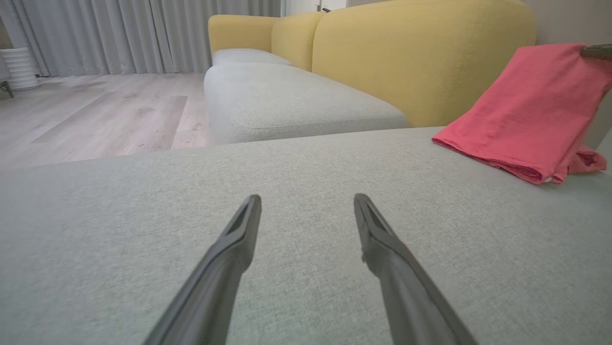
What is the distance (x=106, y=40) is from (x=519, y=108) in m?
3.85

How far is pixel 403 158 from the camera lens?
1.057ft

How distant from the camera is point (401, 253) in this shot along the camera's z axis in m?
0.07

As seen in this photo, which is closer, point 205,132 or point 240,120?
point 240,120

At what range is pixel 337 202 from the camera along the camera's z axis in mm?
228

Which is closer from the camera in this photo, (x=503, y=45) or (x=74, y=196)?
(x=74, y=196)

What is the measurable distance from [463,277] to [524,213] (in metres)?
0.13

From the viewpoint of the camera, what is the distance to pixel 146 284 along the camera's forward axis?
149 millimetres

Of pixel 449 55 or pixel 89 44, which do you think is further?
pixel 89 44

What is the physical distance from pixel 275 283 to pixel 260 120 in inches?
18.56

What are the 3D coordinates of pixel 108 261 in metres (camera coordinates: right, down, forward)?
(-0.141, 0.057, 0.161)

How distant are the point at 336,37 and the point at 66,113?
185.3 cm

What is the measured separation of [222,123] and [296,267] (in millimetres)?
587

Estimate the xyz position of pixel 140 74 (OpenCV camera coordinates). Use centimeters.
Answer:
(-203.5, -132.1, 280.9)

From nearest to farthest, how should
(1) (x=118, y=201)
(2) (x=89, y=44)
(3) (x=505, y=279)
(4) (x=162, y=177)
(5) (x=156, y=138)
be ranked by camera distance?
(3) (x=505, y=279), (1) (x=118, y=201), (4) (x=162, y=177), (5) (x=156, y=138), (2) (x=89, y=44)

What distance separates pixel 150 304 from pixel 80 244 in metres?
0.09

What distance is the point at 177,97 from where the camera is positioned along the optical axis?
198.8 cm

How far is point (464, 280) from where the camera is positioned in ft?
0.55

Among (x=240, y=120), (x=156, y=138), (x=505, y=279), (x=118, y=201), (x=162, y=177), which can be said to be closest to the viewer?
(x=505, y=279)

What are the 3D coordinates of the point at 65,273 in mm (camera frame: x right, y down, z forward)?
(-165, 63, 151)

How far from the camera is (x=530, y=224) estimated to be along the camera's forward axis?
0.22 m

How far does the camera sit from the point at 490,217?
225 millimetres

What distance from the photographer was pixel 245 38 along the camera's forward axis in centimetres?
237.2
